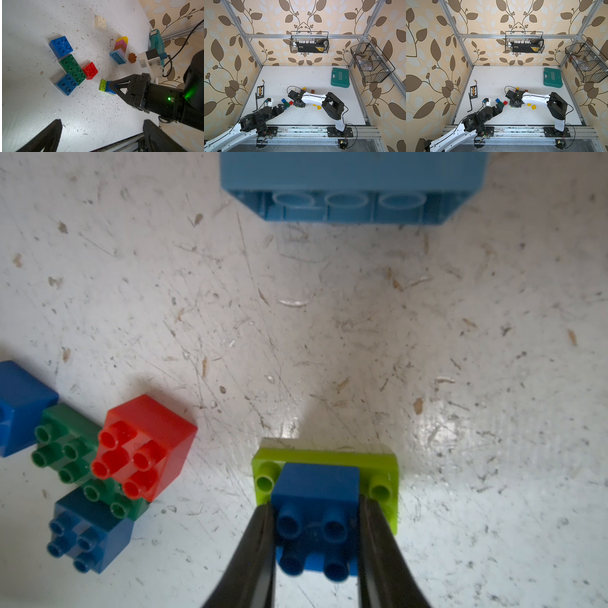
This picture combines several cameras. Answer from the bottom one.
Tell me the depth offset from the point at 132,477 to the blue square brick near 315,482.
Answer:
-2.4 centimetres.
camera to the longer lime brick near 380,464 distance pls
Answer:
10.5 centimetres.
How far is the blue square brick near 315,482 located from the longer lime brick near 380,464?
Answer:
3.0 centimetres.
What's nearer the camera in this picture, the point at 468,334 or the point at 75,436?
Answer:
The point at 468,334.
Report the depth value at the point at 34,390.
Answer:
13.4 centimetres.
